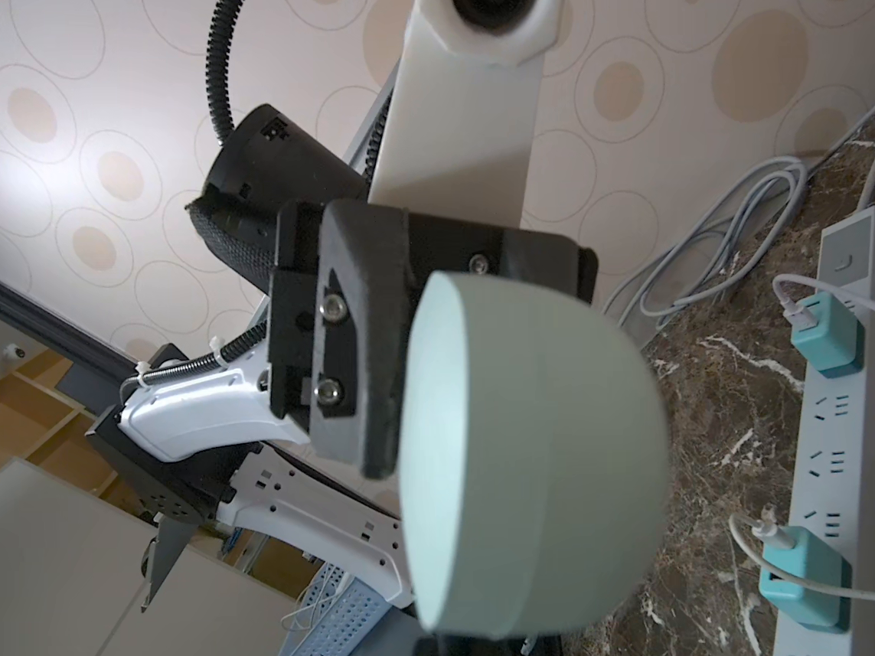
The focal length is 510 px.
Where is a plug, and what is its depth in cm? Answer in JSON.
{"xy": [830, 343], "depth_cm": 35.0}
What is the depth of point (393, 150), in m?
0.150
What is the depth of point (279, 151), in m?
0.219
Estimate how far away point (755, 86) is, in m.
0.594
